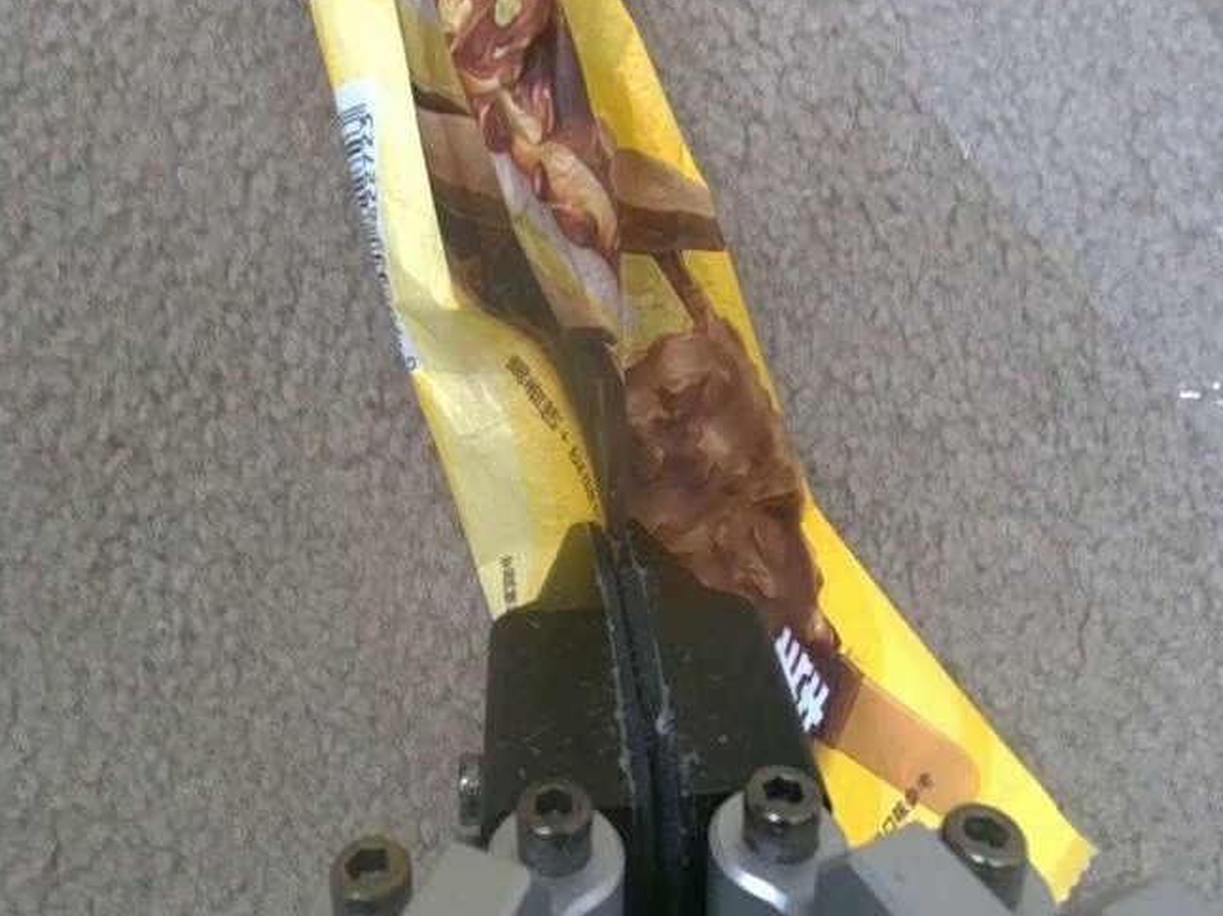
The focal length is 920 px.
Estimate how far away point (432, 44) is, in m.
0.134
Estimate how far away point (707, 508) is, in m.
0.135
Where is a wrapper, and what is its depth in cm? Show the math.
Position in the image: (572, 328)
Edges: (460, 510), (757, 346)
Apparent size = √((757 - 460)² + (510 - 346)²) = 339 px
Actual size ≈ 4.9 cm
Distance from the camera = focal length × actual size / apparent size = 920 × 4.9 / 339 = 13.3 cm
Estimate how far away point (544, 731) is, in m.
0.107
